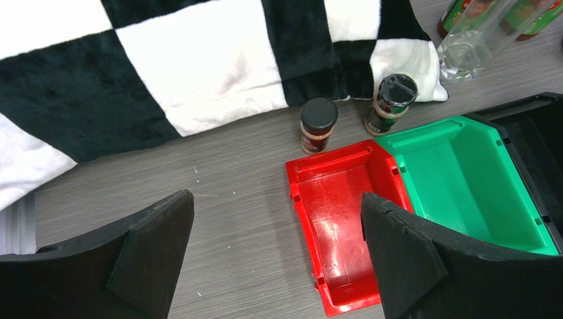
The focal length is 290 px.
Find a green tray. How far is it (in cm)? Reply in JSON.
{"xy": [466, 189], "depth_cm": 37.9}
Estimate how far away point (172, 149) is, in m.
0.425
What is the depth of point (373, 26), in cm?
31.5
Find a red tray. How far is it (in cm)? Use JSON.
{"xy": [331, 176], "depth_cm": 39.7}
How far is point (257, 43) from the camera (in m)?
0.302
